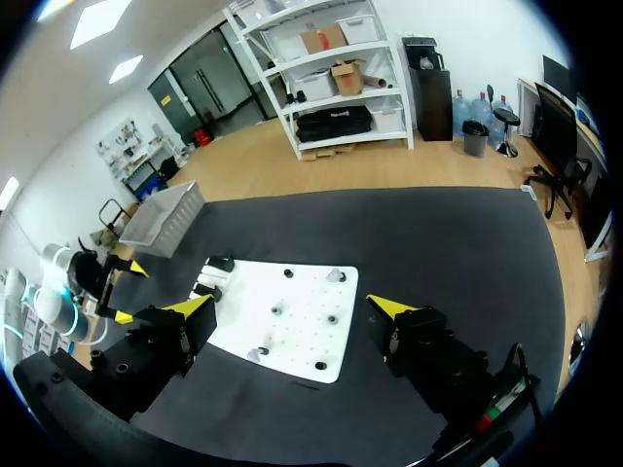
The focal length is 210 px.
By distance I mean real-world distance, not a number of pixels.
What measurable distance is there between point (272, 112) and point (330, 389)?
4038 mm

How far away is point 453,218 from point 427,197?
0.211 ft

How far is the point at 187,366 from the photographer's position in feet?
0.20

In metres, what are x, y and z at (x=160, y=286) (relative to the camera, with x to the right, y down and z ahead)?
(-0.340, 0.148, 0.414)

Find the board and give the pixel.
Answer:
(303, 293)

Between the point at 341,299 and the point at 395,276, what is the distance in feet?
0.26

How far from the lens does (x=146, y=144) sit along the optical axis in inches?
131.37

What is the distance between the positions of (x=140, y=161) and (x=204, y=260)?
14.321 ft

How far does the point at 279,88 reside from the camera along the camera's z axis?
279.1 centimetres

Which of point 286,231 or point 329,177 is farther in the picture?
point 329,177

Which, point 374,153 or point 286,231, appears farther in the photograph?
point 374,153

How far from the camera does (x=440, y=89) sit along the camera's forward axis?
1131 mm

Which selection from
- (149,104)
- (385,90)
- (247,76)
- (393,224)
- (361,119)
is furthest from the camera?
(149,104)

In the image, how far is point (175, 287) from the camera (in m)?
0.39

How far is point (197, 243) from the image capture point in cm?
46.6

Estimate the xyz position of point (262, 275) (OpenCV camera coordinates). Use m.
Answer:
(-0.057, 0.079, 0.326)

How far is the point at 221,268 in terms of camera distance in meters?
0.35

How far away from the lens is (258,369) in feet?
0.75
